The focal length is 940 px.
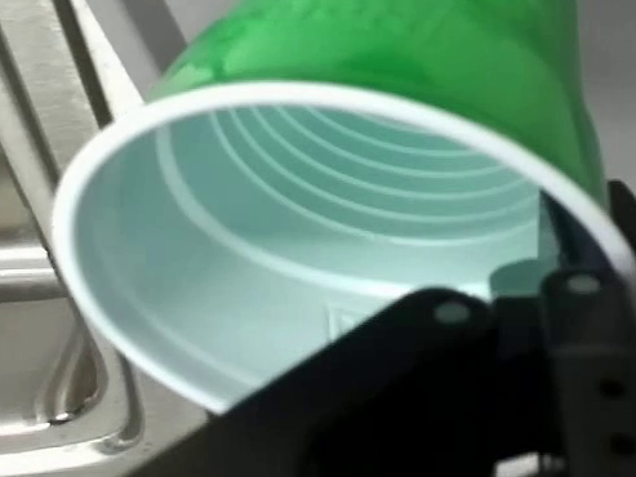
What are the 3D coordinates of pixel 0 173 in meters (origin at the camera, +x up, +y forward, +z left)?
(0.040, 0.574, 0.184)

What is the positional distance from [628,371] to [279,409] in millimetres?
38

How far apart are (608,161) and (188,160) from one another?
24.6 centimetres

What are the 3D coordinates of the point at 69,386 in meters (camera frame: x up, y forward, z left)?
(-0.078, 0.540, 0.133)

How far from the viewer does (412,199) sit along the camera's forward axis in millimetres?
209

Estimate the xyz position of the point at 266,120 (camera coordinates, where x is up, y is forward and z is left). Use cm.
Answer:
(2.5, 19.9, 1.1)

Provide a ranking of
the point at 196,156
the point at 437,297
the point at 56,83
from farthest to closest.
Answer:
1. the point at 56,83
2. the point at 196,156
3. the point at 437,297

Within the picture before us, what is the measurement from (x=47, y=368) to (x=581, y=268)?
47.5 centimetres

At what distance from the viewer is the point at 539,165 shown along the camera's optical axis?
0.12 m

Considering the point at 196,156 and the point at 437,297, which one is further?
the point at 196,156

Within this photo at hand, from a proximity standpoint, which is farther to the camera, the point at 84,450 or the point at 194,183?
the point at 84,450

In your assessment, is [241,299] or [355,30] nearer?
[355,30]

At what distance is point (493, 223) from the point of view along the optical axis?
20.4 centimetres

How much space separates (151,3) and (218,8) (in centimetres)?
2.4

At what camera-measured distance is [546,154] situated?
0.415 ft

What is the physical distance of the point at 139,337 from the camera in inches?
6.95

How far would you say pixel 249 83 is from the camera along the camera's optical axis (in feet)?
0.41

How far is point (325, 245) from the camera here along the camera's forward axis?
20.4 centimetres

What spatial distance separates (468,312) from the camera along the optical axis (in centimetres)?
12.1

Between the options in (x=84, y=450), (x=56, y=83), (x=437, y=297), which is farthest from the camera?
(x=84, y=450)

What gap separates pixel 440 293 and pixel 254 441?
0.121ft

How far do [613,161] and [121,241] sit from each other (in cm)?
26.4

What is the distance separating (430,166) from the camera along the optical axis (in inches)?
8.29
